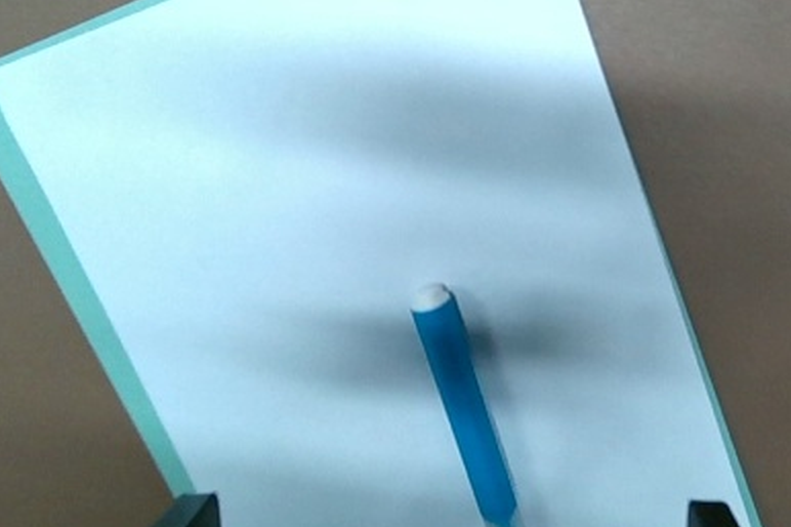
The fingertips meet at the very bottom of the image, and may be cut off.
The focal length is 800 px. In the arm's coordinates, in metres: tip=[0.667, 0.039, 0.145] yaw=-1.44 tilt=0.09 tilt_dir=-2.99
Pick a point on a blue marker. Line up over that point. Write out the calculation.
Blue marker: at (437, 318)
Spot straight below the gripper: (480, 308)
Offset right in the picture ~ -0.015 m
Offset up in the picture ~ 0.000 m
Picture right, in the arm's axes = (cos(yaw), sin(yaw)) = (cos(-1.44), sin(-1.44)) = (0.130, -0.991)
Picture up, in the arm's axes = (-sin(yaw), cos(yaw)) = (0.991, 0.130)
Move = offset right * picture right + offset up * picture up = -0.015 * (0.130, -0.991) + 0.000 * (0.991, 0.130) = (-0.002, 0.015) m
Target = tip + move = (0.667, 0.039) + (-0.002, 0.015) = (0.665, 0.054) m
Length of the move = sqrt((-0.002)**2 + 0.015**2) = 0.015 m
Already lined up (within 0.02 m)? 0.015 < 0.02, so yes
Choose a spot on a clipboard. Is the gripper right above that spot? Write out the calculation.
Clipboard: at (365, 113)
Spot straight below the gripper: (480, 308)
Offset right in the picture ~ -0.040 m
Offset up in the picture ~ 0.075 m
Picture right, in the arm's axes = (cos(yaw), sin(yaw)) = (cos(-1.44), sin(-1.44)) = (0.130, -0.991)
Picture up, in the arm's axes = (-sin(yaw), cos(yaw)) = (0.991, 0.130)
Move = offset right * picture right + offset up * picture up = -0.040 * (0.130, -0.991) + 0.075 * (0.991, 0.130) = (0.069, 0.049) m
Target = tip + move = (0.667, 0.039) + (0.069, 0.049) = (0.736, 0.088) m
Length of the move = sqrt(0.069**2 + 0.049**2) = 0.085 m
Lined up (within 0.02 m)? 0.085 >= 0.02, so no
